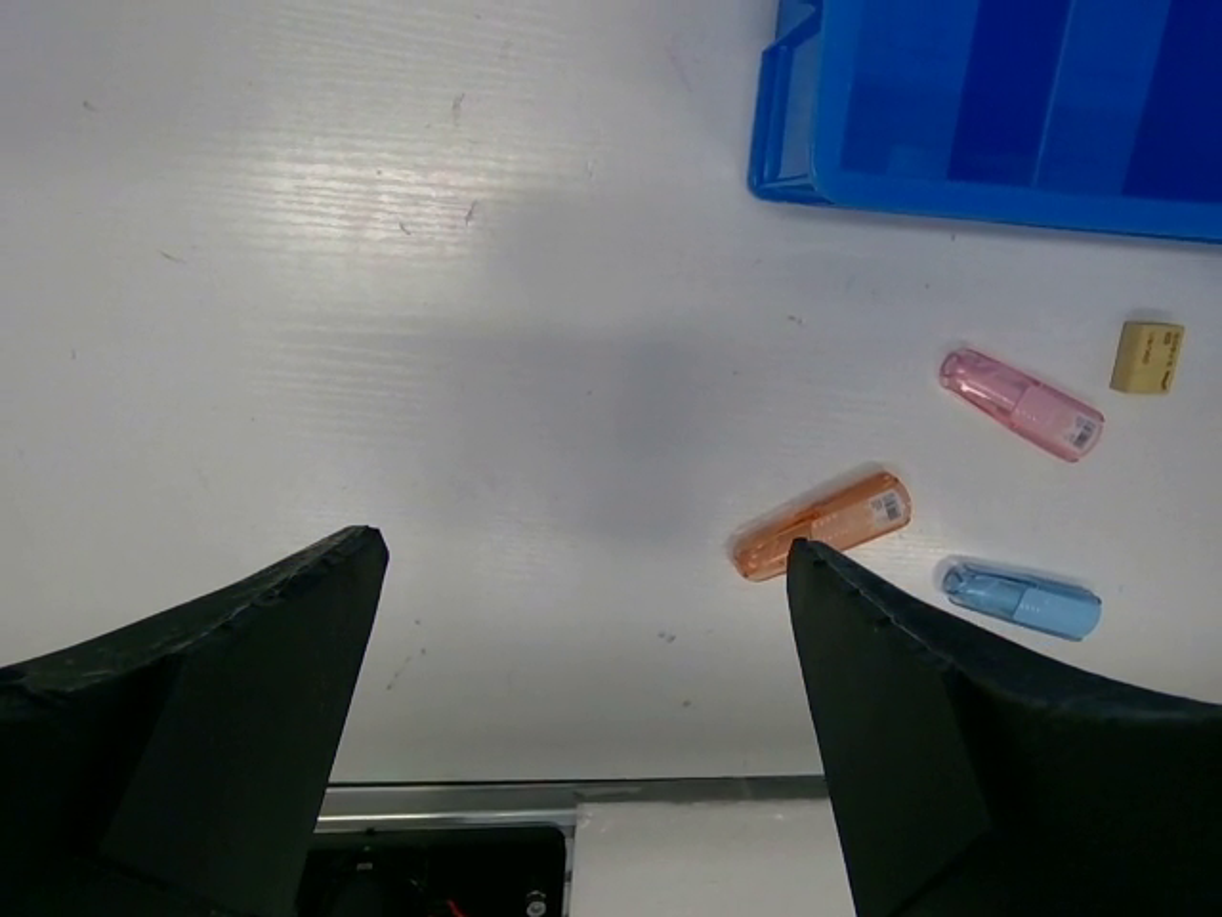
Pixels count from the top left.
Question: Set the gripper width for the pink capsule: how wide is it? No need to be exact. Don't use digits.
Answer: Twenty-four millimetres.

